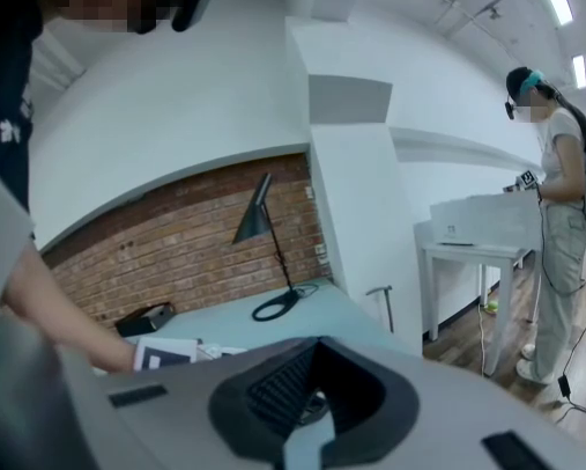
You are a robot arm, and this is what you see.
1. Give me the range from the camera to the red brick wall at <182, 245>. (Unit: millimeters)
835 mm.
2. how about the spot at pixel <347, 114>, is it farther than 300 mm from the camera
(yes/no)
Yes.
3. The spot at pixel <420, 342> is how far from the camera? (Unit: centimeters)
73.2 cm.
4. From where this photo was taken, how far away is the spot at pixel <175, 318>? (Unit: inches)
29.9 in.
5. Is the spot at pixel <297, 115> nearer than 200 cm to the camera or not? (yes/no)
Yes.
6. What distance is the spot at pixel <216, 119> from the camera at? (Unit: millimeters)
726 mm.
